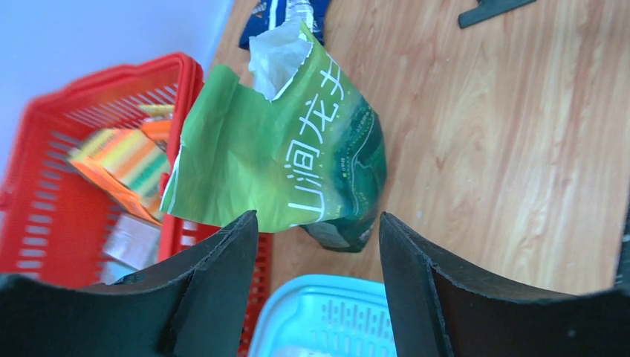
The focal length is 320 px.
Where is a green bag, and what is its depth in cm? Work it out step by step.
Position in the image: (281, 156)
Endpoints: (264, 231), (309, 33)
Size in pixels = sqrt((309 - 264)^2 + (231 - 33)^2) = 203 px
Physical size ≈ 17.8 cm
Depth = focal length * physical size / size in pixels = 320 * 17.8 / 203 = 28.1 cm
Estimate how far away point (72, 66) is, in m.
0.49
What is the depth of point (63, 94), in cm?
42.6
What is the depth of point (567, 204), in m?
0.37
